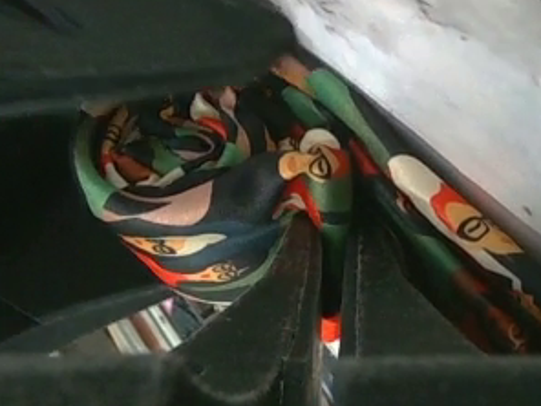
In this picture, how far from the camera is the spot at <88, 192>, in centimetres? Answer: Approx. 14.4 centimetres
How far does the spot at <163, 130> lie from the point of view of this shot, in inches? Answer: Approx. 6.0 inches
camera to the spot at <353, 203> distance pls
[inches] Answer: Approx. 5.1 inches
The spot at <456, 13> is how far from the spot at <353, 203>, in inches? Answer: Approx. 2.2 inches
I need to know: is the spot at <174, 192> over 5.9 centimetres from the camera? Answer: Yes
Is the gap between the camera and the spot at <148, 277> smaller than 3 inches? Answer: No
